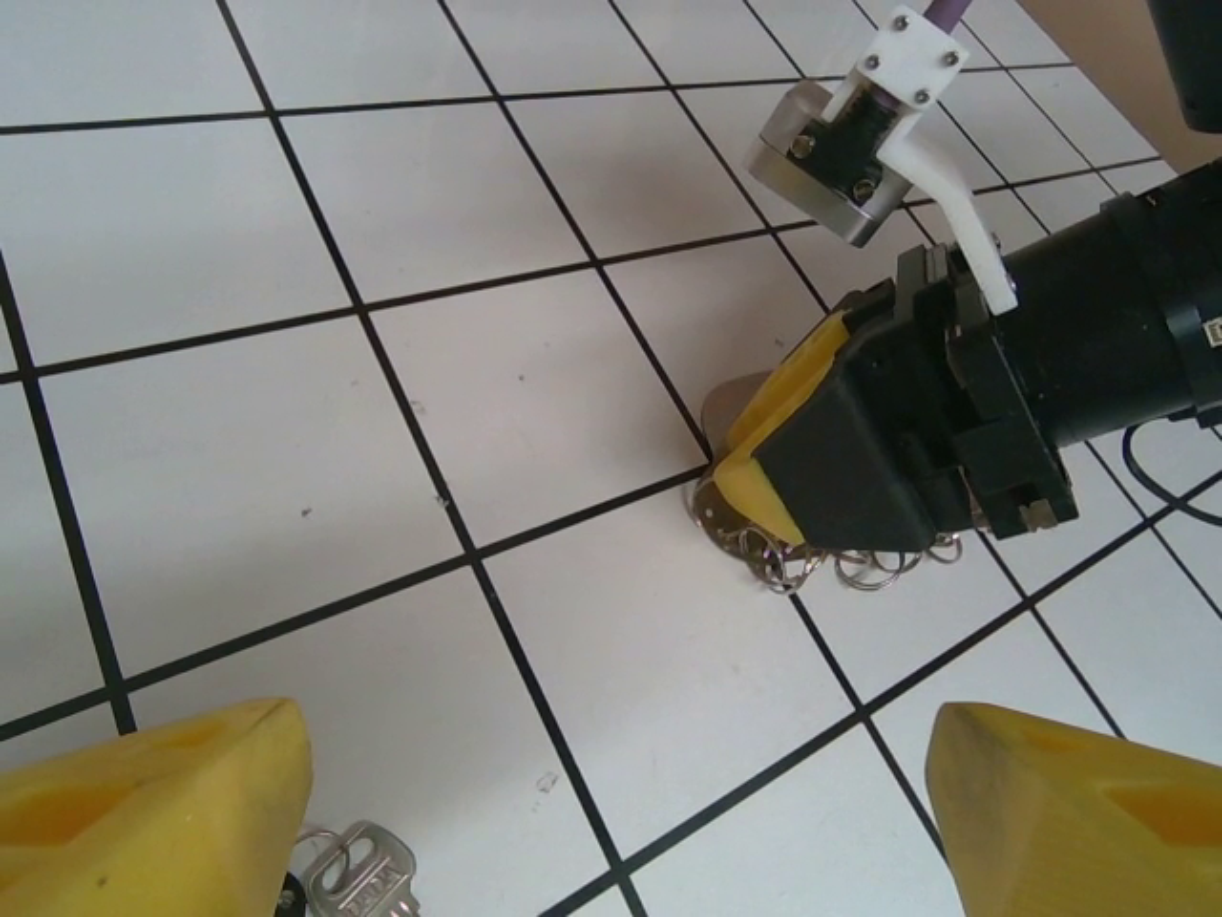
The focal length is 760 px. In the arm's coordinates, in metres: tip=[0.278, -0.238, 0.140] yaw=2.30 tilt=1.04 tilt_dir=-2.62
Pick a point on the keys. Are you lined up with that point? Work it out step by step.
Keys: pixel (365, 870)
Spot straight below the gripper: (451, 833)
Offset right in the picture ≈ -0.021 m
Offset up in the picture ≈ -0.010 m
Picture right, in the arm's axes = (cos(yaw), sin(yaw)) = (cos(2.30), sin(2.30)) = (-0.666, 0.746)
Picture up, in the arm's axes = (-sin(yaw), cos(yaw)) = (-0.746, -0.666)
Move = offset right * picture right + offset up * picture up = -0.021 * (-0.666, 0.746) + (-0.010) * (-0.746, -0.666) = (0.021, -0.009) m
New position = tip + move = (0.278, -0.238) + (0.021, -0.009) = (0.299, -0.247) m
Length of the move = sqrt(0.021^2 + (-0.009)^2) = 0.023 m
Lined up (within 0.02 m)? 0.023 >= 0.02, so no
